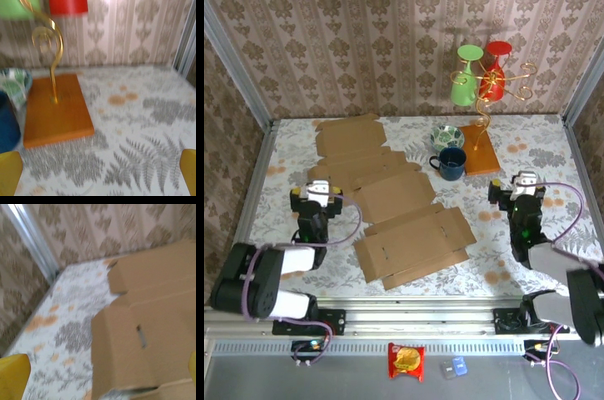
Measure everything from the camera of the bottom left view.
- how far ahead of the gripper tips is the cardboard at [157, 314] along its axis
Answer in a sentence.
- Ignoring sideways offset, the cardboard at [157, 314] is ahead of the fingertips along the gripper's pointing direction by 145 millimeters.
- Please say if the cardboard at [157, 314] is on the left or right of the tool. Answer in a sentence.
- To center on the cardboard at [157, 314], the arm must translate right.
